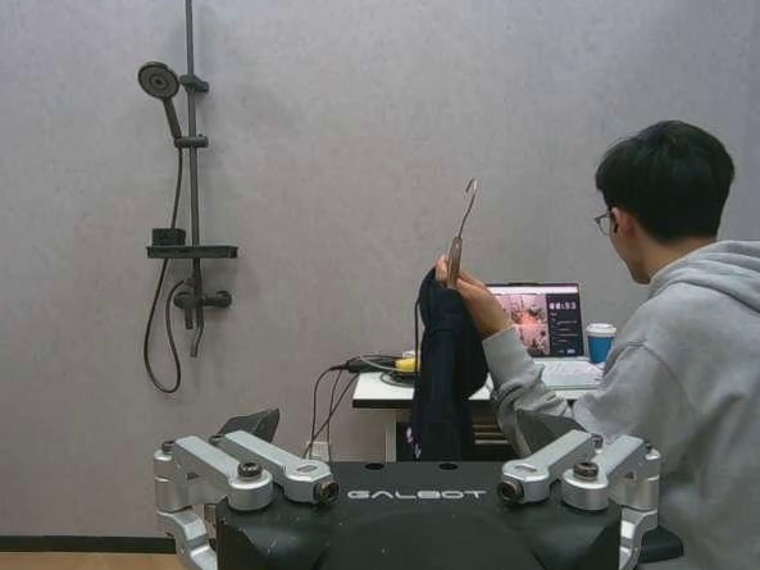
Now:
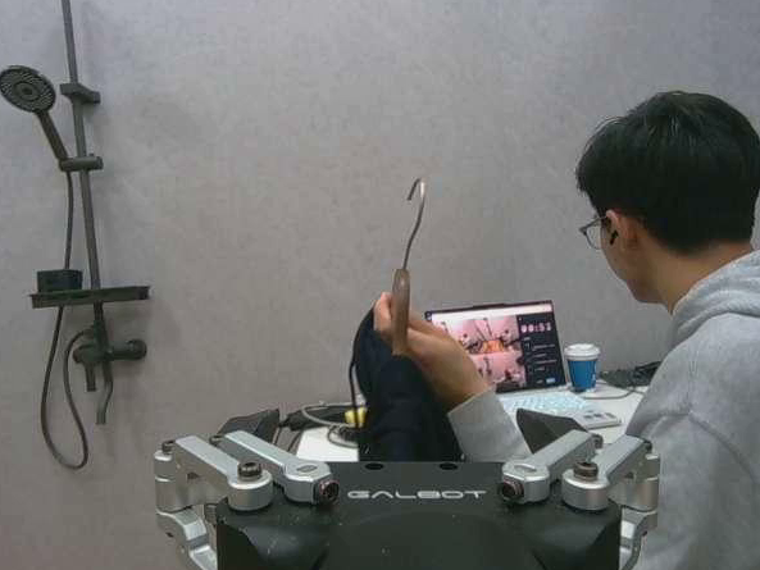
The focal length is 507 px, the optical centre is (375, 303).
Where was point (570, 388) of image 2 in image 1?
[588, 359]
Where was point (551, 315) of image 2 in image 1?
[577, 296]
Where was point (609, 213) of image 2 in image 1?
[614, 209]
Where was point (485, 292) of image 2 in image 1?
[521, 273]
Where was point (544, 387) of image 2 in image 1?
[564, 356]
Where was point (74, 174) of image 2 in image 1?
[185, 150]
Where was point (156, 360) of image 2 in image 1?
[239, 309]
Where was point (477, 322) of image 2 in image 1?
[512, 296]
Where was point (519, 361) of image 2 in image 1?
[545, 333]
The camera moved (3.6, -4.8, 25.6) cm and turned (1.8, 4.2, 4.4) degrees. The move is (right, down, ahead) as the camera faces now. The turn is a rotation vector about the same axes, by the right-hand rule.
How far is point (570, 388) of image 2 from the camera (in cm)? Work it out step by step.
In image 1: (588, 359)
Lens distortion: small
With the camera's turn undone = (588, 359) rotated by (-1.8, -4.2, -4.4) degrees = (550, 359)
Parallax in y = 359 - 388 = -29 px
Pixels from centre = 359 - 303 = 56 px
Depth = (focal length × move down - pixels from centre × move ahead) / parallax = (507 × (-4.8) - 56 × 25.6) / (-29) = (-2433.6 - 1433.6) / (-29) = -3867.2 / (-29) = 133.4 cm
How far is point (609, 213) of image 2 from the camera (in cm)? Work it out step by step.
In image 1: (614, 209)
Lens distortion: small
With the camera's turn undone = (614, 209) rotated by (-1.8, -4.2, -4.4) degrees = (562, 212)
Parallax in x = 562 - 609 = -47 px
Pixels from centre = 562 - 375 = 187 px
Depth = (focal length × move right - pixels from centre × move ahead) / parallax = (507 × 3.6 - 187 × 25.6) / (-47) = (1825.2 - 4787.2) / (-47) = -2962 / (-47) = 63.0 cm
